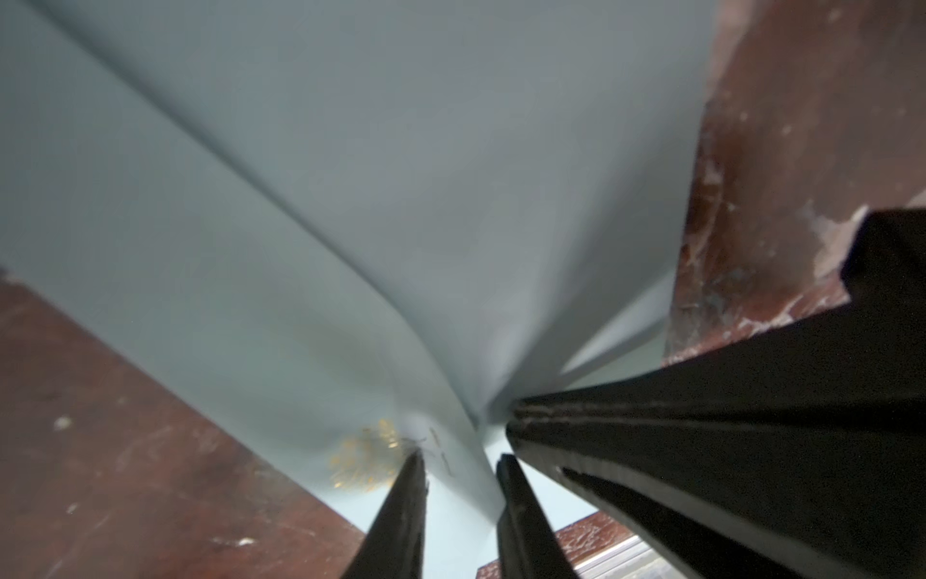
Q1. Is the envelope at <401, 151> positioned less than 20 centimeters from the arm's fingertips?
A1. yes

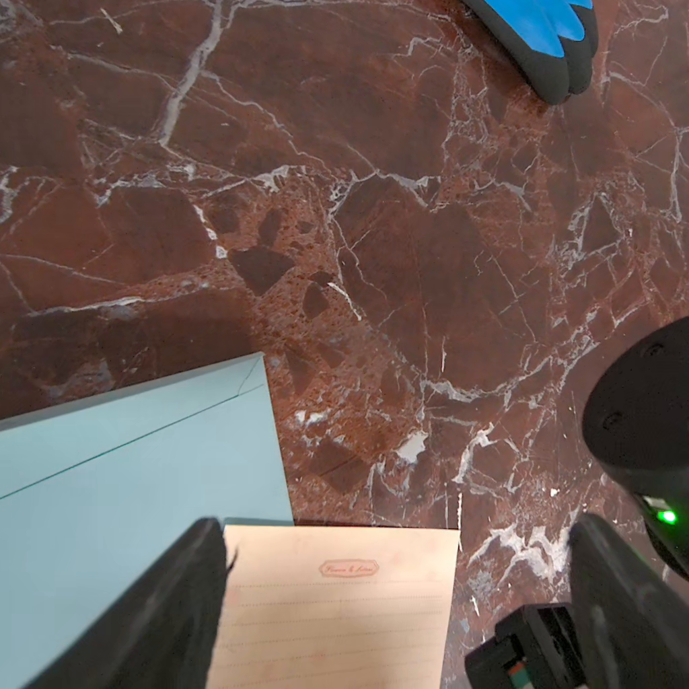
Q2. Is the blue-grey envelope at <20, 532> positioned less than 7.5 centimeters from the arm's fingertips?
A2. no

